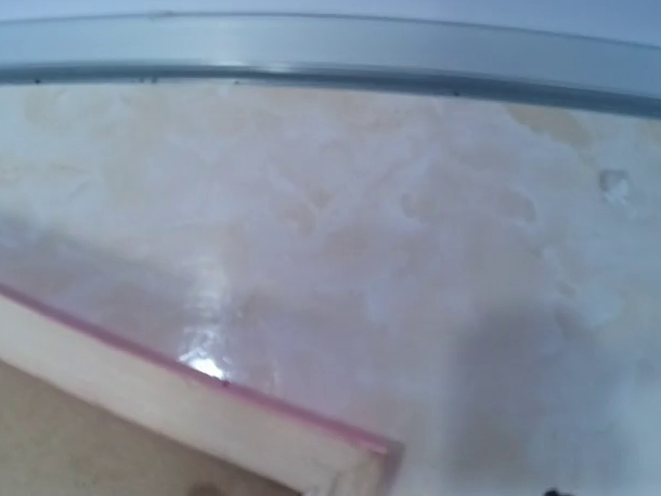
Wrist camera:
- Depth estimate for the spot at (14, 38), please. I need it in cm.
- 16.5 cm
- Given 5.9 cm, is the spot at (448, 413) nearer the camera than that?
- No
- I need to know which of the spot at (109, 90) and the spot at (161, 352) is farther from the camera.
- The spot at (109, 90)
- Estimate, in the real 3D scene, the distance from the spot at (534, 134) to the spot at (14, 38). I need it in cm.
- 17.0 cm
- Quick sanity check: the spot at (534, 134) more than 20 cm out from the camera?
- No
- How far back from the lens is the spot at (403, 426) in cm?
- 13.0 cm
